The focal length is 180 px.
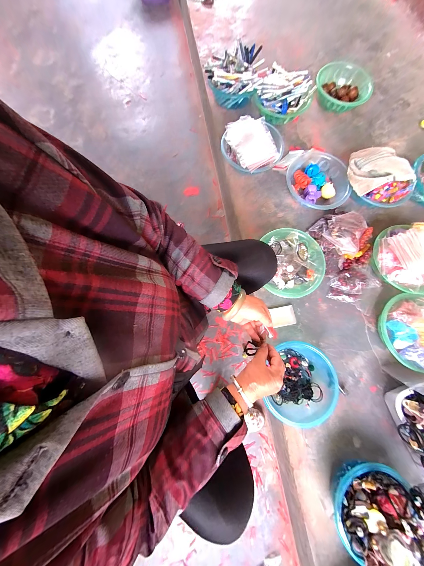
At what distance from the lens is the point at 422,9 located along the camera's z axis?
3.036 feet

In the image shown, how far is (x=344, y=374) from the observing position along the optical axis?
1.988 ft

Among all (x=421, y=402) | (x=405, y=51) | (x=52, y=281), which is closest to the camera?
(x=52, y=281)

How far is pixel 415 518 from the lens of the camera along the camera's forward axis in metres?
0.434

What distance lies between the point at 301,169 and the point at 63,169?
32.67 inches

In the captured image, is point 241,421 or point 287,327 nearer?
point 241,421

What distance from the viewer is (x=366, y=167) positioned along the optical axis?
2.078 feet

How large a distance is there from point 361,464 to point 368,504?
0.248ft

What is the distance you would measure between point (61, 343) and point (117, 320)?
5.8cm

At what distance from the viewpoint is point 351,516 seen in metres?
0.452

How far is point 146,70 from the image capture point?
43.90 inches

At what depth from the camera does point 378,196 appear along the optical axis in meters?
0.648

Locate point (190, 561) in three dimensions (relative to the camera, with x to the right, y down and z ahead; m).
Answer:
(-0.077, 1.001, 0.649)

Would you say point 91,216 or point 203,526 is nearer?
point 91,216

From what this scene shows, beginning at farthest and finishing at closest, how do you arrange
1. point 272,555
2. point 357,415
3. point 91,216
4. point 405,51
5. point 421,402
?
point 405,51 > point 272,555 > point 357,415 > point 421,402 > point 91,216

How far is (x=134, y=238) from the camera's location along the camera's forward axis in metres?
0.215

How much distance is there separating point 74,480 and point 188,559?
3.227 feet

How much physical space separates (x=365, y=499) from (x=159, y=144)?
5.193ft

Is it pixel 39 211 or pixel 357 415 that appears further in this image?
pixel 357 415

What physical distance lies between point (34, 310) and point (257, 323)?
37.7 centimetres

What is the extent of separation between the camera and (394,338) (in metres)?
0.558

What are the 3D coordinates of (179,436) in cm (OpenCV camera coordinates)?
(-5.1, 24.4, 28.8)

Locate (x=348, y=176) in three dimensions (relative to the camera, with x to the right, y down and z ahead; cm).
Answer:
(49.8, -38.8, 66.1)
